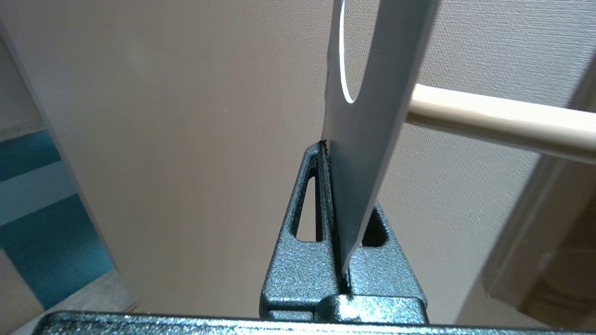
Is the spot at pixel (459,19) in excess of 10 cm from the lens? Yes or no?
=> yes
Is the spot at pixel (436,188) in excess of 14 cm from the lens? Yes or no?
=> yes
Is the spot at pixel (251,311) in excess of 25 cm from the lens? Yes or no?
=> yes
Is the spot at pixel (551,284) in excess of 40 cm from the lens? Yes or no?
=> no
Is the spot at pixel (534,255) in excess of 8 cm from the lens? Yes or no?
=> yes
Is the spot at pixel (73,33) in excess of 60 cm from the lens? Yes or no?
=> no
